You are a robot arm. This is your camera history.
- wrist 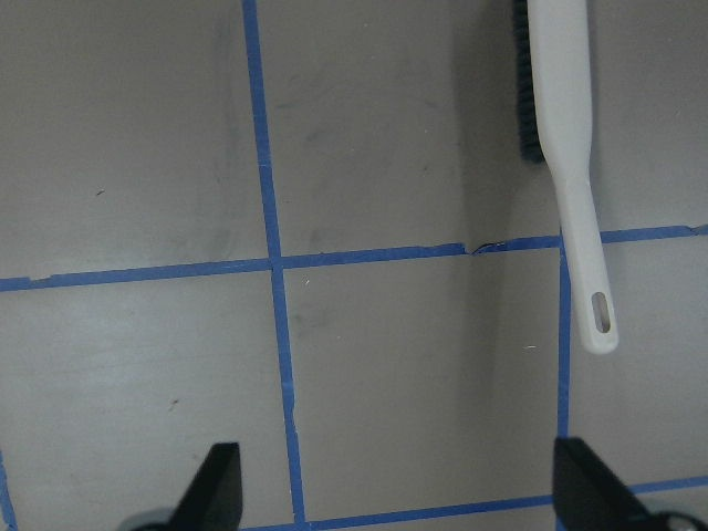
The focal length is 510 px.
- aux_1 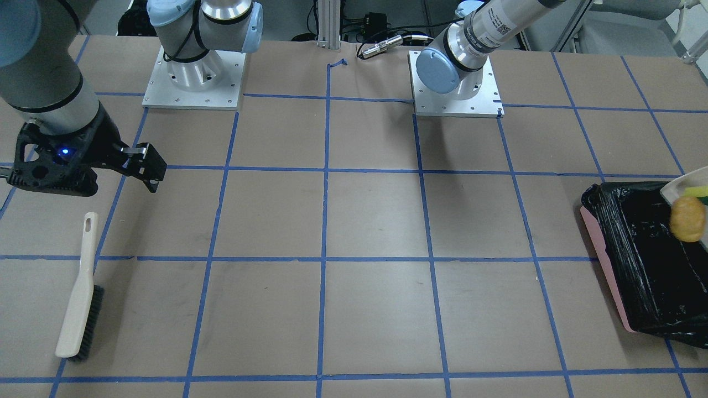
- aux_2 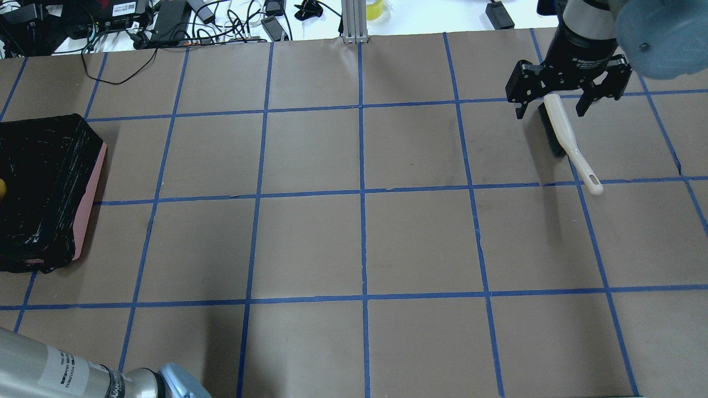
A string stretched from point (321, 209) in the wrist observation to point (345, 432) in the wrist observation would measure 192mm.
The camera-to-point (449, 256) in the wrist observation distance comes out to 418mm.
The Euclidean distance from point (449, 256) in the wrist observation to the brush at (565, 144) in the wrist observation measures 122mm.
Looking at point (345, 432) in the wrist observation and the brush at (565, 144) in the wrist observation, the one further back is point (345, 432) in the wrist observation.
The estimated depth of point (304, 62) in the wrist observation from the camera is 381mm.
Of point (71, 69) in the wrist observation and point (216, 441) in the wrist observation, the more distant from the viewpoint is point (216, 441) in the wrist observation.
